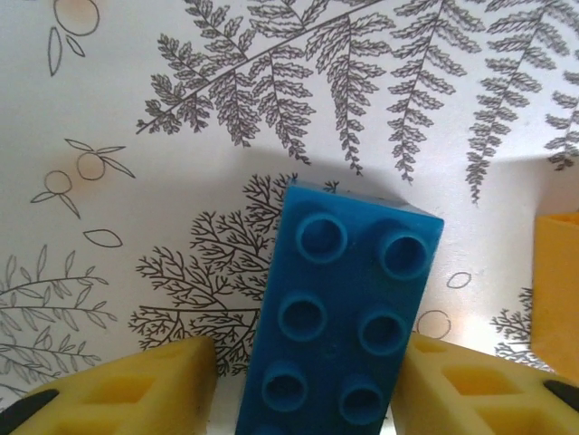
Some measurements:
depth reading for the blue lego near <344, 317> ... 7.1 centimetres
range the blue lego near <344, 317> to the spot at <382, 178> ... 3.5 centimetres
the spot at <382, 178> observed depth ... 8.6 centimetres
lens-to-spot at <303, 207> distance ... 6.7 centimetres
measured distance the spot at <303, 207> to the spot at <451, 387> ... 4.2 centimetres
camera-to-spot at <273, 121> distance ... 8.3 centimetres
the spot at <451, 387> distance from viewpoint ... 6.3 centimetres
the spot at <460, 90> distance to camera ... 8.3 centimetres
